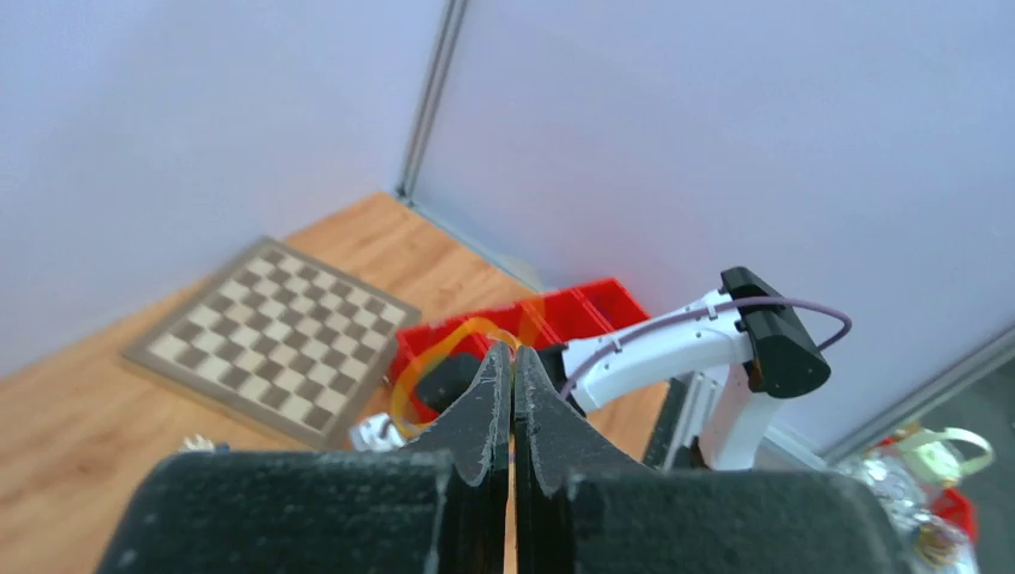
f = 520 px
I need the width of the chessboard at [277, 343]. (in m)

0.282m

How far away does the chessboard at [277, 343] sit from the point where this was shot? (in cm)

71.3cm

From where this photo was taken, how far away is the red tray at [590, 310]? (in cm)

92.9cm

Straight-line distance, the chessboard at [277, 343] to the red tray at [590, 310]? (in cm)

51.3cm

